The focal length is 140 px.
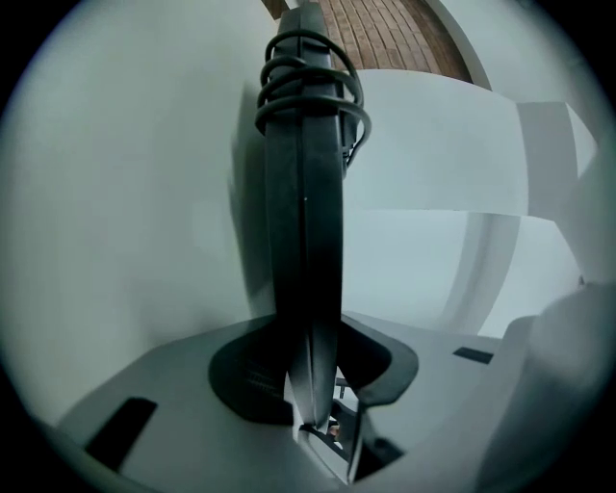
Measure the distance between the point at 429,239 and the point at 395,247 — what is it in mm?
112

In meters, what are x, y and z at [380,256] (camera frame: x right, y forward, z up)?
(0.210, 0.408, -0.036)

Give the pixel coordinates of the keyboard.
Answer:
(306, 221)

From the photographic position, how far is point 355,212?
0.368 metres

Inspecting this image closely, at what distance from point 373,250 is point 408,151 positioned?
0.924 ft

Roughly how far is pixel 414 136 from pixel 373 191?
0.605 feet

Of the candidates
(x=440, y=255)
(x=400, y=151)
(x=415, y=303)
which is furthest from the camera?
(x=415, y=303)

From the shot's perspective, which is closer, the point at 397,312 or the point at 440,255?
the point at 440,255

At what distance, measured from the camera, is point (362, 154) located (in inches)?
12.49

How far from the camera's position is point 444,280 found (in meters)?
0.463

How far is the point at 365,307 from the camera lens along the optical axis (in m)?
0.572

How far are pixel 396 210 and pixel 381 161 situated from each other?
130 mm

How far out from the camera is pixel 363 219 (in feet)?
1.213

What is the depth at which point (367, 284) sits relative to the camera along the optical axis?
486mm

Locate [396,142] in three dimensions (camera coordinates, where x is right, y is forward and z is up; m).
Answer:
(0.213, 0.286, 0.256)

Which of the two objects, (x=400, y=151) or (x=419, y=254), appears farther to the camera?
(x=419, y=254)

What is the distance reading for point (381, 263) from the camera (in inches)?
16.74

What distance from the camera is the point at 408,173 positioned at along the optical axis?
303mm
